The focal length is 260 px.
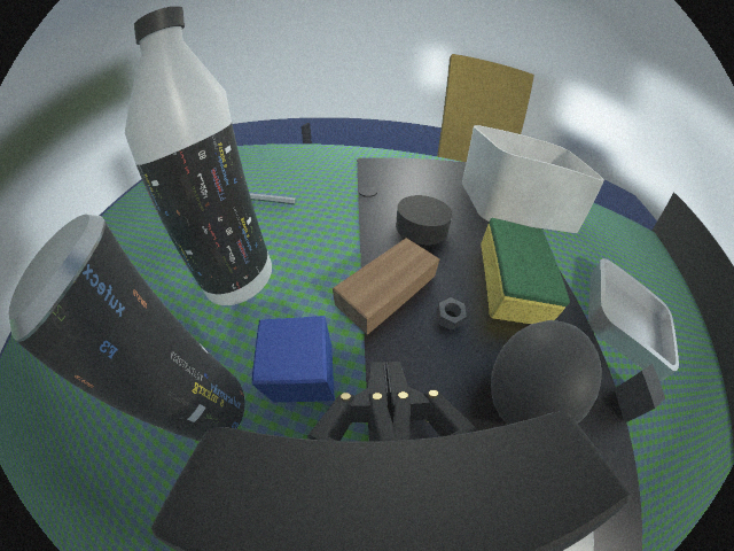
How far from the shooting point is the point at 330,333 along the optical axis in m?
0.17

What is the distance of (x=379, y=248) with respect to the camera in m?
0.23

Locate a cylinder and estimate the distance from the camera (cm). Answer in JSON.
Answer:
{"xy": [423, 219], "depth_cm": 22.4}

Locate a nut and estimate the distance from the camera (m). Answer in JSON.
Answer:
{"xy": [454, 309], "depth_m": 0.180}

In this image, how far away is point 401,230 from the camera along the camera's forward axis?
0.24 metres

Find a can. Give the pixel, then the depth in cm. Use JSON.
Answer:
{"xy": [118, 335], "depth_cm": 5.0}

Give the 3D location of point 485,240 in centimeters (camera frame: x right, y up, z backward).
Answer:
(11.0, 3.2, -21.8)

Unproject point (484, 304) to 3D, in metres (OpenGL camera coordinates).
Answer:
(0.093, -0.023, -0.188)

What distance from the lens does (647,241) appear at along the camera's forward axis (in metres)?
0.27

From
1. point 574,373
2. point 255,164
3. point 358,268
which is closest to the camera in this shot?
point 574,373

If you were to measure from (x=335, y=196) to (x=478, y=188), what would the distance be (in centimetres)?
17.0

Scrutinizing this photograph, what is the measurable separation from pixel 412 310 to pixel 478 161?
201mm

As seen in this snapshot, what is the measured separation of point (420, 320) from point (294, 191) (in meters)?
0.23

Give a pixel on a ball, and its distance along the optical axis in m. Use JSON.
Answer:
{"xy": [546, 373], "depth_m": 0.089}

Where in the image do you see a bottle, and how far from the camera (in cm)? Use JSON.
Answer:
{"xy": [194, 163], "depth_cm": 10.7}

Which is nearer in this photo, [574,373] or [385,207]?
[574,373]

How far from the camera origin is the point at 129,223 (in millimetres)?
283

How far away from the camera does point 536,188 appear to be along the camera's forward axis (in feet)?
0.73

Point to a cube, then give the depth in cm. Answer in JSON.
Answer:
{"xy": [294, 359], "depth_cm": 12.0}

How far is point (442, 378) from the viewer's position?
0.490 feet

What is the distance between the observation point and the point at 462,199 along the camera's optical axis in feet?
0.97

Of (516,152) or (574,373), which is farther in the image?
(516,152)

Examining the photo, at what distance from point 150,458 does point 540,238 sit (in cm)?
35.5
